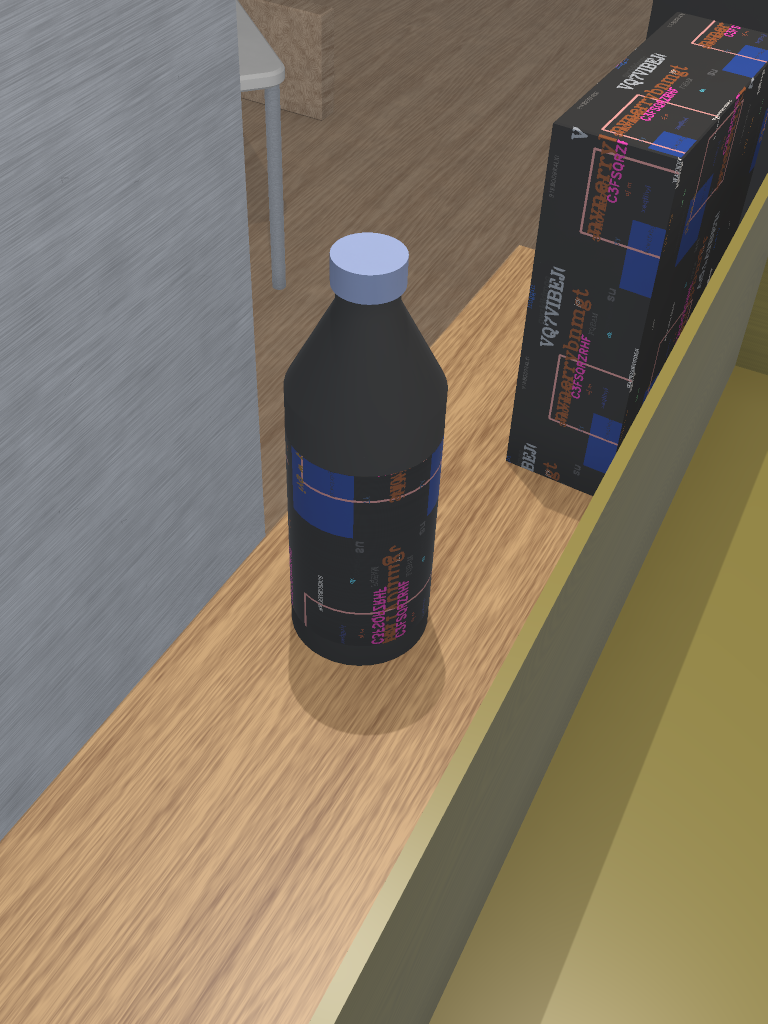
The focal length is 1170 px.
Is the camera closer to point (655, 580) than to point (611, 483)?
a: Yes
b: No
b: No
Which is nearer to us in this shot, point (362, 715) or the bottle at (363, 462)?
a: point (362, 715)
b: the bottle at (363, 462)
b: the bottle at (363, 462)
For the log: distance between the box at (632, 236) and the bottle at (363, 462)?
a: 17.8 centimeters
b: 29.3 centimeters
a: 17.8 centimeters
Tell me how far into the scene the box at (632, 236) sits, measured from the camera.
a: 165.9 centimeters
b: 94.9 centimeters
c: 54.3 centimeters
c: 54.3 centimeters
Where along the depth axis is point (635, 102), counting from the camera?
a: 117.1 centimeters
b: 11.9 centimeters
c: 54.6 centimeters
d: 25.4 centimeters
c: 54.6 centimeters
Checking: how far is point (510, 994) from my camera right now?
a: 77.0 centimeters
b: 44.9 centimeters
b: 44.9 centimeters
